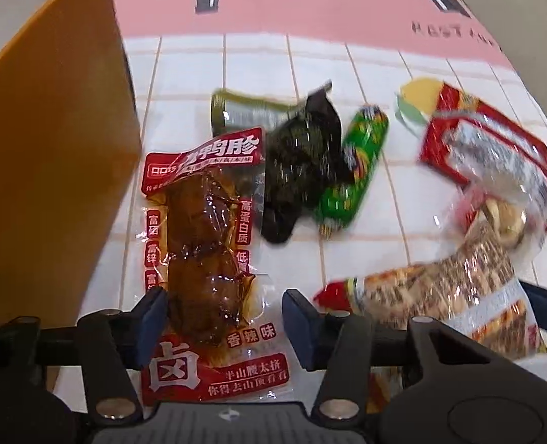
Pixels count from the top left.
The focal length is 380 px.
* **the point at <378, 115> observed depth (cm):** 21.4
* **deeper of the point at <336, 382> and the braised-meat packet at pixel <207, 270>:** braised-meat packet at pixel <207, 270>
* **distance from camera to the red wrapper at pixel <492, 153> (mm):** 211
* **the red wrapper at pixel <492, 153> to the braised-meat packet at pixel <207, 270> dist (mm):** 188
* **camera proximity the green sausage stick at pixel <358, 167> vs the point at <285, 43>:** green sausage stick at pixel <358, 167>
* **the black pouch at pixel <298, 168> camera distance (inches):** 7.1
